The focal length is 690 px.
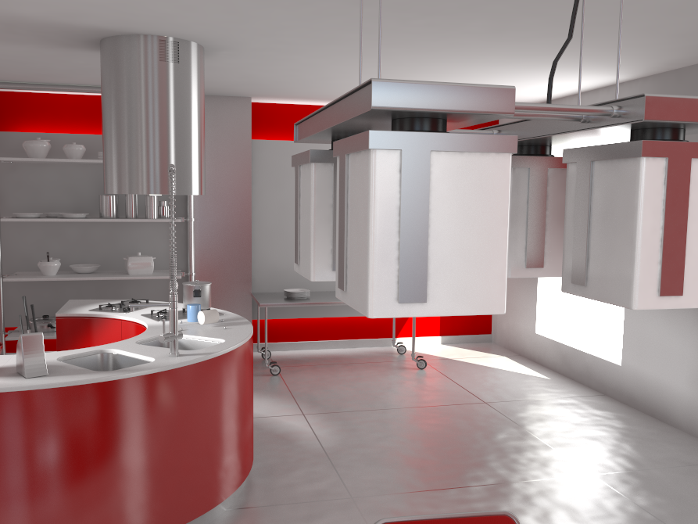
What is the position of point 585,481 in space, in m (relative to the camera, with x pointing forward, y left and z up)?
(4.08, -1.39, -1.29)

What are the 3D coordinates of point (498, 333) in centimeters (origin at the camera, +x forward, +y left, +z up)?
(784, -169, -81)

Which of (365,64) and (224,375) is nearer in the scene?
(224,375)

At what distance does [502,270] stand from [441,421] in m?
4.85

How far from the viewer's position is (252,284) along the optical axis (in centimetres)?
698

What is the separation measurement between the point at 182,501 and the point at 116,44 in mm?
2684

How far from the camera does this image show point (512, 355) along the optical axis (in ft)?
24.1

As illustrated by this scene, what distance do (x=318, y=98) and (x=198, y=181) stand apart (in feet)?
8.77

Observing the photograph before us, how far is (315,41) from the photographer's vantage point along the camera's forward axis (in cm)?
429

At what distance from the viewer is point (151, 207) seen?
6184 millimetres

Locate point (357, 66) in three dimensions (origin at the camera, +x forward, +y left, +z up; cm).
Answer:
(510, -6, 143)

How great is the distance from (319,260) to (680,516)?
12.2 feet

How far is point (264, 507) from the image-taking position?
145 inches

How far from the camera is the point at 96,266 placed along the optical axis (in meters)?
6.32

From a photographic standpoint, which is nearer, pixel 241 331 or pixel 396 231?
pixel 396 231

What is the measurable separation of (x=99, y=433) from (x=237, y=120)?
14.2ft

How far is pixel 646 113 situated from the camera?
0.49 m

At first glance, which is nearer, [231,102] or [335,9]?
[335,9]

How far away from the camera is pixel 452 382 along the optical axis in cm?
625

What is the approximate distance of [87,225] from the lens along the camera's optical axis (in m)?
6.56

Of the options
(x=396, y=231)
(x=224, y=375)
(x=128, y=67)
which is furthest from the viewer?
(x=128, y=67)

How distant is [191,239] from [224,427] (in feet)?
10.6

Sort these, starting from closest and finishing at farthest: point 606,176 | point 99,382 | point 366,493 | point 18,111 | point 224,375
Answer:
point 606,176, point 99,382, point 224,375, point 366,493, point 18,111
